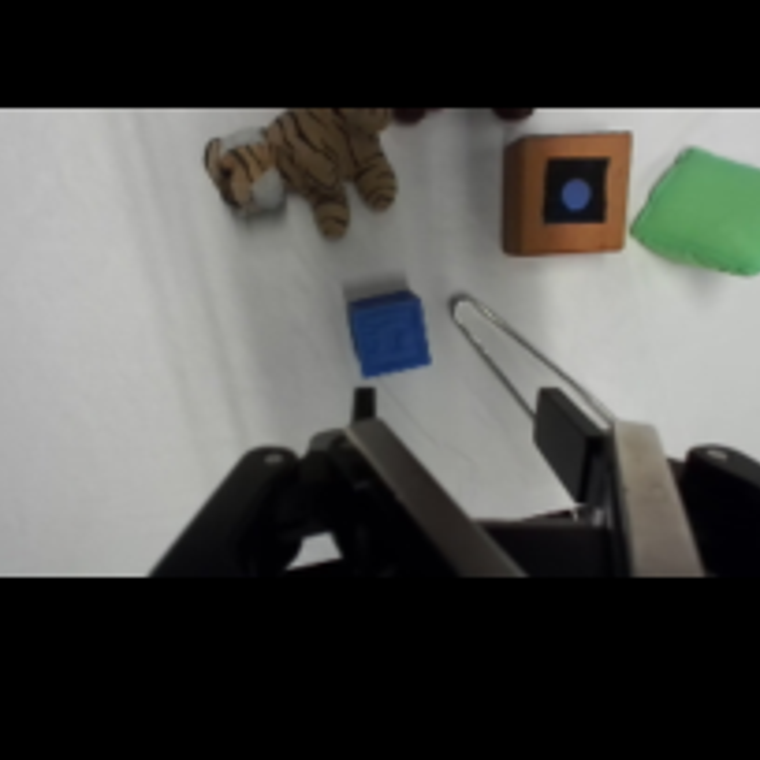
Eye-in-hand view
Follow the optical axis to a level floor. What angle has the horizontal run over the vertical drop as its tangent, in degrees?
18

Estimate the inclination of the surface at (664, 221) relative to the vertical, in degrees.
47

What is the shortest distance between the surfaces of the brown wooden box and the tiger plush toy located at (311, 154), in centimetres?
8.7

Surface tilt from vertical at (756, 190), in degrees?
54

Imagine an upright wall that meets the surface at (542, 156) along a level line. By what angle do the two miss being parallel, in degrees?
88

